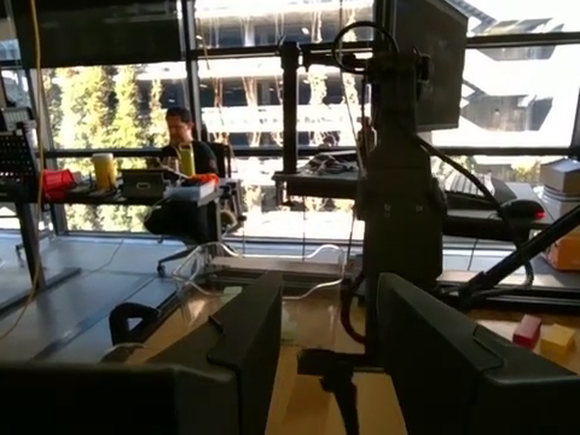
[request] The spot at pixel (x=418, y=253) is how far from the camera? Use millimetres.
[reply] 307 millimetres
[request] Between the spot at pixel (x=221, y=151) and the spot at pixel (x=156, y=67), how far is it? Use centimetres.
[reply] 104.4 centimetres
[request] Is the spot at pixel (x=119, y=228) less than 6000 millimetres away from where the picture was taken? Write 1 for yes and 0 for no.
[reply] 1
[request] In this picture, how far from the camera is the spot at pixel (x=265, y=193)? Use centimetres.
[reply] 345.6 centimetres
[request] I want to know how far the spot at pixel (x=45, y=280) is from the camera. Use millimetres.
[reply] 2885 millimetres
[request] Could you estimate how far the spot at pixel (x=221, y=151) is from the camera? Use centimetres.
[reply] 302.5 centimetres
